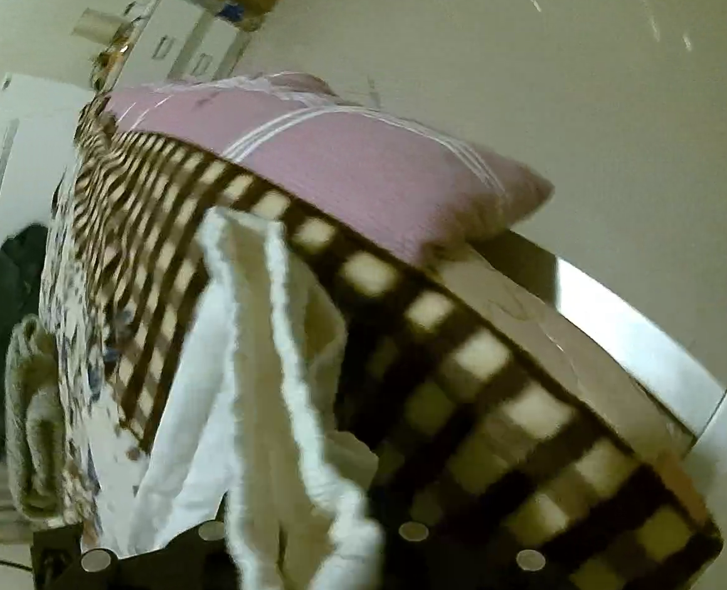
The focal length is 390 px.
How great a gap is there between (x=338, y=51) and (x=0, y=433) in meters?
1.720

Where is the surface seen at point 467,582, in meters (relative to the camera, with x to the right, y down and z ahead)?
(0.023, 0.055, 0.058)

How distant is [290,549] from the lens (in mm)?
69

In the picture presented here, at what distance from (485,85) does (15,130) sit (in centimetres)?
168.6

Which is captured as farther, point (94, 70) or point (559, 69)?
point (94, 70)

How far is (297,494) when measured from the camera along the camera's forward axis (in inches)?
3.12

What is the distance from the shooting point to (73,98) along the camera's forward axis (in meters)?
1.104

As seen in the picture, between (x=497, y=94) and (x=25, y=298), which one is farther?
(x=25, y=298)

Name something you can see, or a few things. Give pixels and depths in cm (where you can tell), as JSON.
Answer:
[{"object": "pink pillow", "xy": [345, 163]}, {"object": "grey towel", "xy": [29, 421]}, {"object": "pants", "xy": [288, 434], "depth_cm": 8.9}]

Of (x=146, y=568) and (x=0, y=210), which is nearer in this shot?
(x=146, y=568)

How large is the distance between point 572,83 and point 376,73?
43.2 cm

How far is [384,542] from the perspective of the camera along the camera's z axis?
6.9 cm

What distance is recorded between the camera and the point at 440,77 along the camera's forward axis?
647 mm

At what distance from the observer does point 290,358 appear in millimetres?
98

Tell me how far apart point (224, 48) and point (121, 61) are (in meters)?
0.412

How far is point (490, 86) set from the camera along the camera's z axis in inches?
22.68

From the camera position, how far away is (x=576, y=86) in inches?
18.63

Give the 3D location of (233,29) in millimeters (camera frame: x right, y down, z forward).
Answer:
(-457, -1092, 1212)
